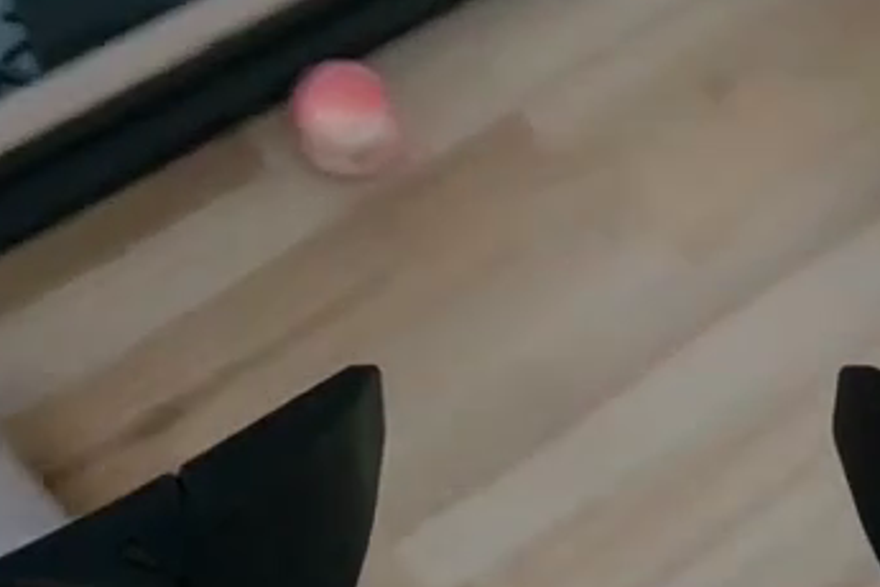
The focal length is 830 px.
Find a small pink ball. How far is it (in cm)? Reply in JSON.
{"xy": [343, 116], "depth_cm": 23.2}
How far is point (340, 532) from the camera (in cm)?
8.9
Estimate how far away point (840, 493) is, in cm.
26.7
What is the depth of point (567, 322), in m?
0.26
